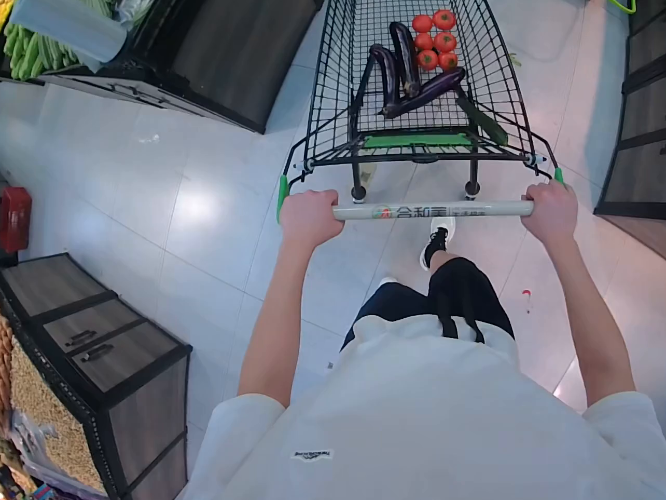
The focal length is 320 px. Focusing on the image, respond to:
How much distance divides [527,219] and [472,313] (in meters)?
0.20

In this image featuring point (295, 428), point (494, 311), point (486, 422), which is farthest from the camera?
point (494, 311)

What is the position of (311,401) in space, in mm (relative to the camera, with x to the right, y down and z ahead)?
(-29, 172, 335)

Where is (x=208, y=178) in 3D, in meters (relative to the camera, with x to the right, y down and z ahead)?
(-0.622, -0.349, 1.471)

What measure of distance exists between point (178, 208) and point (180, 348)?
0.72m

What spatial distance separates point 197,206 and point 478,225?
1.35m

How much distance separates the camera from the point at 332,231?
53.6 centimetres

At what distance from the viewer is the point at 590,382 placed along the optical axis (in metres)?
0.30

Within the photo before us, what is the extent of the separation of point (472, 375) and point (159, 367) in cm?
154.0

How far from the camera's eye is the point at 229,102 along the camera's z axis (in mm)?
1106

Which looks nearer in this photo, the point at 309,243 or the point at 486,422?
the point at 486,422

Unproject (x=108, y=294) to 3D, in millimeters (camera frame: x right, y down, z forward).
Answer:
(-1556, 297, 1778)

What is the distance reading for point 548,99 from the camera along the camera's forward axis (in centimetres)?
113.7

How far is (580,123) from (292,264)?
149.2 cm

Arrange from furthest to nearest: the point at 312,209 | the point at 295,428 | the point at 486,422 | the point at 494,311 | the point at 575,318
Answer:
the point at 494,311, the point at 312,209, the point at 575,318, the point at 295,428, the point at 486,422

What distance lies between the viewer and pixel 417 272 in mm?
1365

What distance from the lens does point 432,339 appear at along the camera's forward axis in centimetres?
44.9

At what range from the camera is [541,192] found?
44.8cm

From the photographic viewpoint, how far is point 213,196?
1463 millimetres

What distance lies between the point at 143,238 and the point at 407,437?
1813mm

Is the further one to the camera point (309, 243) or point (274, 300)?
point (309, 243)

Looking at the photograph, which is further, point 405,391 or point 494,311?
point 494,311

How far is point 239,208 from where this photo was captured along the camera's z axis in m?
1.46
